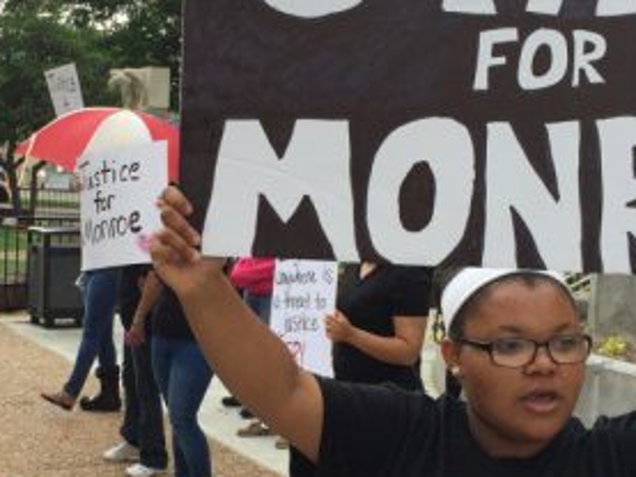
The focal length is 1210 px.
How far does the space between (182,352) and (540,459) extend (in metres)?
4.21

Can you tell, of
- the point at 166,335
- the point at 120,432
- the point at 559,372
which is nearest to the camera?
the point at 559,372

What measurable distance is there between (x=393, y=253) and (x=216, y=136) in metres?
0.36

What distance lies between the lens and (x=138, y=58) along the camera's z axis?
3222 centimetres

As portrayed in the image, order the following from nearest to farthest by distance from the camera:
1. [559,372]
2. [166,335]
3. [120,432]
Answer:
[559,372] → [166,335] → [120,432]

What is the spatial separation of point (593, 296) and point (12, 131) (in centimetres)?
1641

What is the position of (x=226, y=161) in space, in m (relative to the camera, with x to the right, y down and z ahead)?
(-0.16, -0.13, 2.04)

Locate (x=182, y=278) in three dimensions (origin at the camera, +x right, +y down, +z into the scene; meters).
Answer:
(-0.22, 0.06, 1.94)

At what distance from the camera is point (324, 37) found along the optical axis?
205cm

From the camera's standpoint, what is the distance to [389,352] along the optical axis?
450cm

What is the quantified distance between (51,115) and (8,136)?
45.5 inches

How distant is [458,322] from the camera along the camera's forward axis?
77.5 inches

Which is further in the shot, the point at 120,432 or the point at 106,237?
the point at 120,432

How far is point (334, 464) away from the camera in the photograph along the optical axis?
1.94m

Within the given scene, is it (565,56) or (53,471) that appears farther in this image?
(53,471)

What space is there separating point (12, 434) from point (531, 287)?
6.51 meters

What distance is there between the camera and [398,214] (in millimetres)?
2055

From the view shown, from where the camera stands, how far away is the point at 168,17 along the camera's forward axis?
32.4 meters

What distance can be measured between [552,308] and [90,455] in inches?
232

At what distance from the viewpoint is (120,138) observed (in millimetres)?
6311

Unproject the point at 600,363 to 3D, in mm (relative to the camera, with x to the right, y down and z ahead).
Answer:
(1698, 760, 7434)

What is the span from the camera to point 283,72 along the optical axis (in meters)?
2.05
